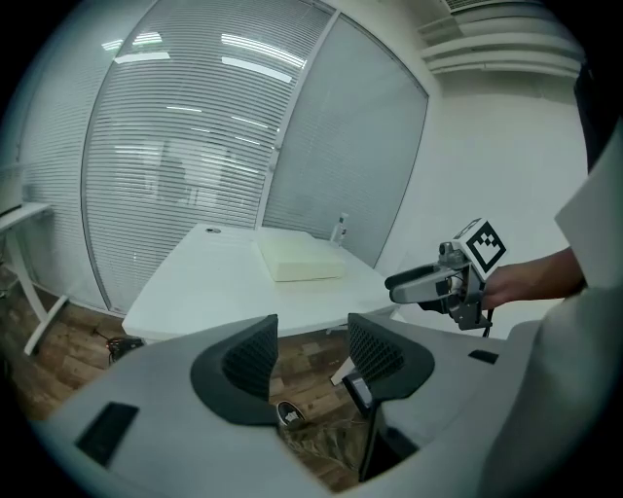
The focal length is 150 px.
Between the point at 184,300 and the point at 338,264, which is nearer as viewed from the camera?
the point at 184,300

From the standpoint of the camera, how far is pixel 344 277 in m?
0.534

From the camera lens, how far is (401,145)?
3.170ft

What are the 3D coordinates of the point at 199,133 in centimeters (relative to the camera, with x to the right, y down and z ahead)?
(-51.9, -52.7, 47.1)

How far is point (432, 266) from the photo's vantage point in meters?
0.224

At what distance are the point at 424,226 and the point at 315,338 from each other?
127.5 centimetres

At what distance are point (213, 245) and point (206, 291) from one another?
252 millimetres

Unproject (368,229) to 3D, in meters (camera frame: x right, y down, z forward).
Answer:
(0.470, -0.157, 1.169)

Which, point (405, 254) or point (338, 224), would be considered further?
point (405, 254)

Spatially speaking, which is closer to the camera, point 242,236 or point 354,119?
point 242,236

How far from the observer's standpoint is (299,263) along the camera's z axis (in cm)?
40.3

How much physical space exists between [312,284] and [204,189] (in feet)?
2.212

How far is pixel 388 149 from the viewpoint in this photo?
36.69 inches

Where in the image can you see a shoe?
(289, 415)

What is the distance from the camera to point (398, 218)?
1.247 m

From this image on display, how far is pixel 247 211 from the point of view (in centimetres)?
72.8

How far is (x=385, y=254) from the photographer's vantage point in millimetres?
1326

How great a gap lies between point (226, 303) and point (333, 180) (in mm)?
860
